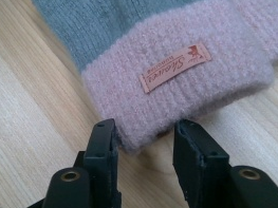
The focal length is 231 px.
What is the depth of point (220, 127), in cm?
13.0
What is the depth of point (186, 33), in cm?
10.4
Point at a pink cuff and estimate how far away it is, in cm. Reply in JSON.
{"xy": [177, 85], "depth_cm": 10.3}
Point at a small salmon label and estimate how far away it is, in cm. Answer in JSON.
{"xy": [175, 68], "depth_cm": 10.3}
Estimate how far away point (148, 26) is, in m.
0.110
